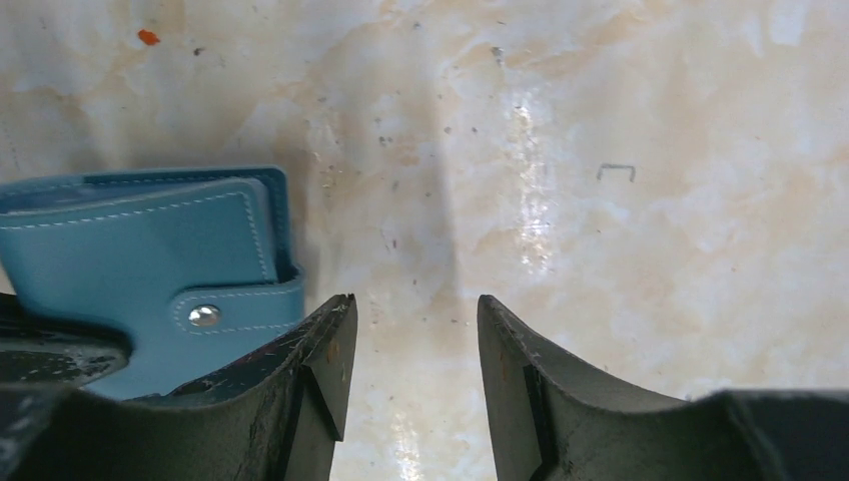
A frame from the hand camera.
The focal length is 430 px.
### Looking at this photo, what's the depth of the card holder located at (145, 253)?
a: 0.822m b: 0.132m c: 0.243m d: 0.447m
b

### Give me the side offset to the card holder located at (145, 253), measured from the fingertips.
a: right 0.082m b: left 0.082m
b

